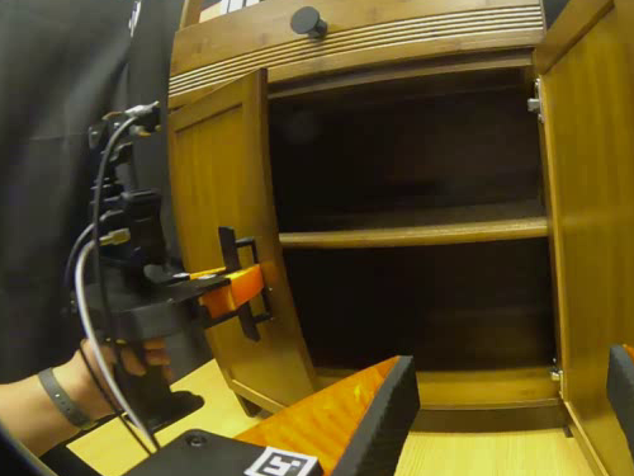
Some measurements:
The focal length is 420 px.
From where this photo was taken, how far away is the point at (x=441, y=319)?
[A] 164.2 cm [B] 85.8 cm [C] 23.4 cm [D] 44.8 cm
B
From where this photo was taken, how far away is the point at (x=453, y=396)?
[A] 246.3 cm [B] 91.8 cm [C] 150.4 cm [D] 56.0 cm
D
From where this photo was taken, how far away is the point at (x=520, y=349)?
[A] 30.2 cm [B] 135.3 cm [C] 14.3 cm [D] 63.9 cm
D
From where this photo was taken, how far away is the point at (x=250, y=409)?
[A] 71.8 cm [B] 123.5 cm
A
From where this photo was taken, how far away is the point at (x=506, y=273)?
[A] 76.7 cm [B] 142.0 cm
A
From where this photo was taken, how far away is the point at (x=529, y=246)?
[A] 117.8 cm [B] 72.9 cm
B
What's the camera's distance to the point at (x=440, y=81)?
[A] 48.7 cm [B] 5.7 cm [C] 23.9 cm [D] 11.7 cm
A
